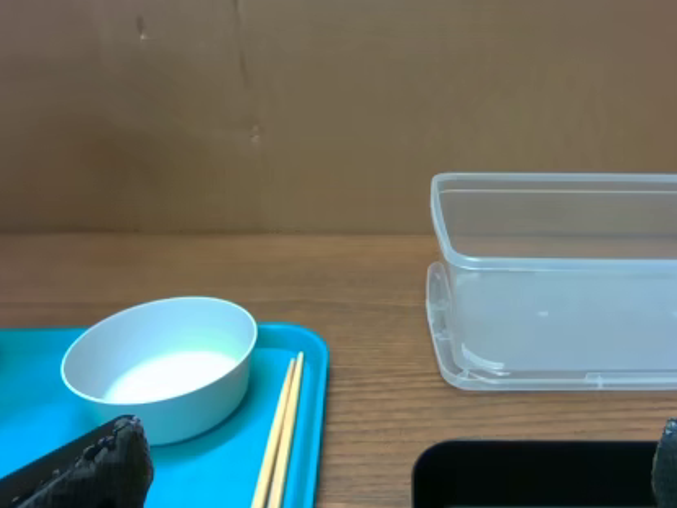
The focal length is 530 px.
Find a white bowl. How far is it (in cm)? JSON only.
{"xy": [155, 366], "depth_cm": 39.4}
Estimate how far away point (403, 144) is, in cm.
59.2
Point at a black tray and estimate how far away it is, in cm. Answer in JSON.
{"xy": [504, 492], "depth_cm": 28.7}
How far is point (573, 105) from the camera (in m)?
0.570
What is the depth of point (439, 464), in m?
0.280
